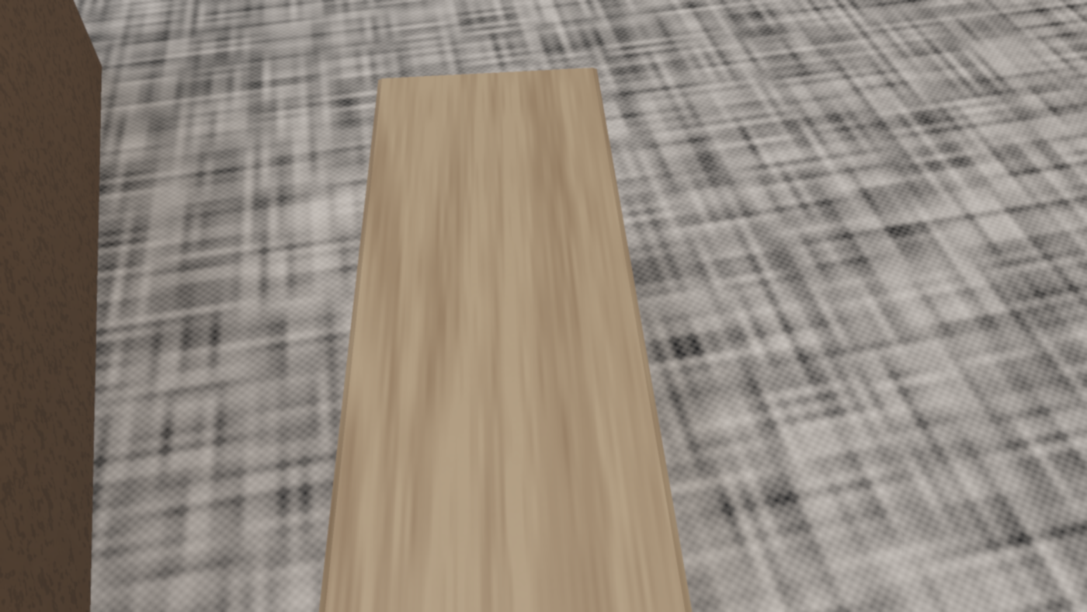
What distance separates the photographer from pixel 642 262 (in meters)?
0.301

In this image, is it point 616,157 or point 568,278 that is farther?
point 616,157

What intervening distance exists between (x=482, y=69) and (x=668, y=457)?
0.199 m

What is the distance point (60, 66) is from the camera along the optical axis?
322 millimetres

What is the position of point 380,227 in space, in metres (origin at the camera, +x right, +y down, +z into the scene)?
(-0.035, -0.017, 0.199)

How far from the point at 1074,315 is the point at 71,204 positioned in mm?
315

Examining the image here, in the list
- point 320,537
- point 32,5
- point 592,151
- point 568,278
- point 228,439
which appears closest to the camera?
point 568,278

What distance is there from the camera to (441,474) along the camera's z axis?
6.15 inches

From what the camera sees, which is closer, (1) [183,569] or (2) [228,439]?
(1) [183,569]

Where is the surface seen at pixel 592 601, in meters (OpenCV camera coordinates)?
(0.007, 0.045, 0.140)

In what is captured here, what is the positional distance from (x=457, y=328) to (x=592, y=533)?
51 millimetres

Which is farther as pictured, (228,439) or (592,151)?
(228,439)

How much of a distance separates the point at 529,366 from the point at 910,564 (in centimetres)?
12.1

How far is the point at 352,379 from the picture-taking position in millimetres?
171

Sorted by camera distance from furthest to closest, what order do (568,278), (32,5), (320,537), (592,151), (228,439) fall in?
(32,5), (228,439), (320,537), (592,151), (568,278)

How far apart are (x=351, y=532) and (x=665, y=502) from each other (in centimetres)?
5.1

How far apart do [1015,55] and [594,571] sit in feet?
1.092

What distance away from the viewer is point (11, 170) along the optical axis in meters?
0.245

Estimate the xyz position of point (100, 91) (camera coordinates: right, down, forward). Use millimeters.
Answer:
(-180, -87, 374)

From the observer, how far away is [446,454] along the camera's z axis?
15.9cm

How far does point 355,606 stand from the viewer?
0.141m

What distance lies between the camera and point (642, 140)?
1.134ft

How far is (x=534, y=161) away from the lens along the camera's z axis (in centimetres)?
21.3
